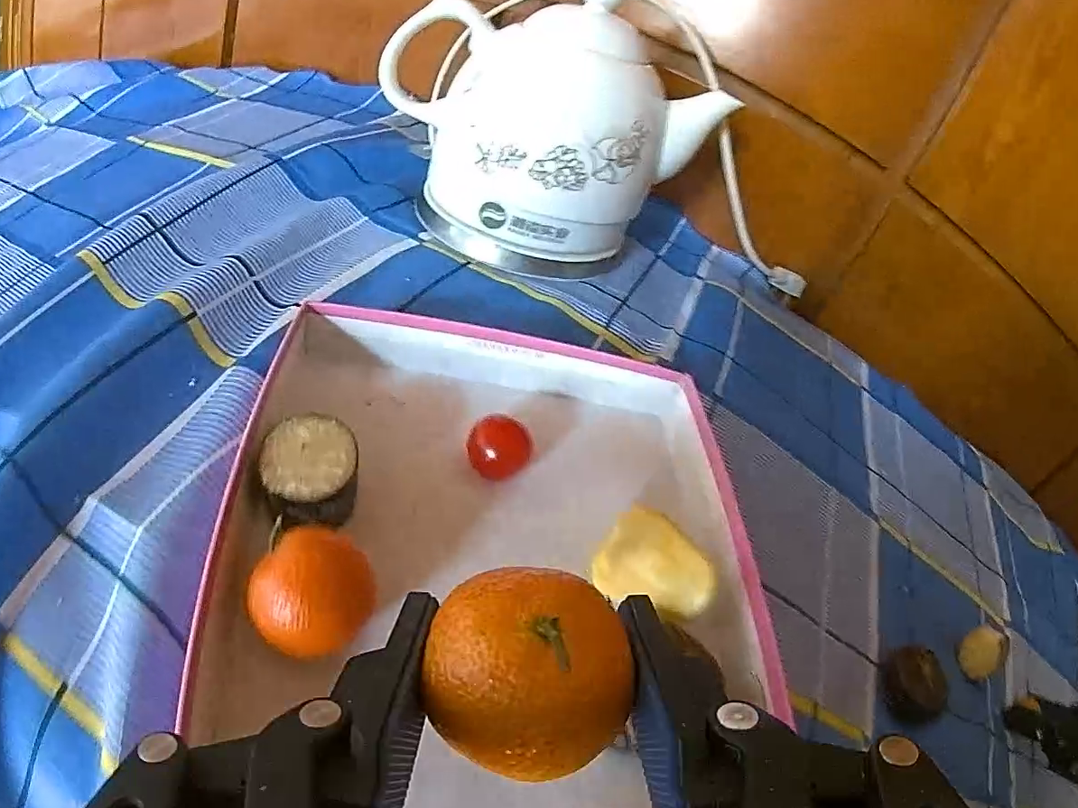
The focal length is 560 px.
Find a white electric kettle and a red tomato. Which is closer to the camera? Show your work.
White electric kettle: pixel (557, 128), depth ≈ 27.4 cm
Red tomato: pixel (497, 446), depth ≈ 21.4 cm
Compare the depths: 21.4 < 27.4
Closer: red tomato
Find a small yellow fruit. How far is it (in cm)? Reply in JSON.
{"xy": [643, 556], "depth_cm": 18.8}
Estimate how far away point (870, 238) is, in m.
0.406
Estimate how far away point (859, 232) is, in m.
0.408
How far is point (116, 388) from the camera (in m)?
0.183
